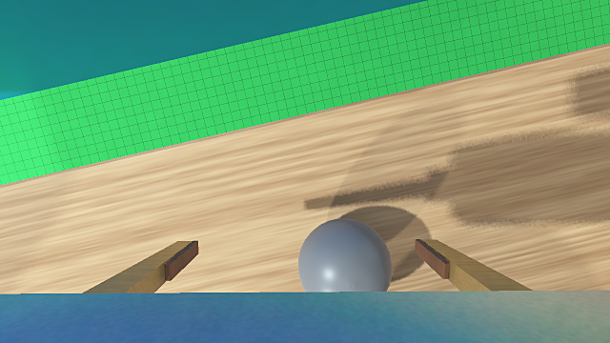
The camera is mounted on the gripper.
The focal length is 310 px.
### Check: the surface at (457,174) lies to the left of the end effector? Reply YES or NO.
NO

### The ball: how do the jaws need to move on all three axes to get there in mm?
20 to the right / 12 down / 16 forward

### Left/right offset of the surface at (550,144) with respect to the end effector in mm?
168 to the right

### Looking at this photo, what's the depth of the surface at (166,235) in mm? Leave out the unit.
216

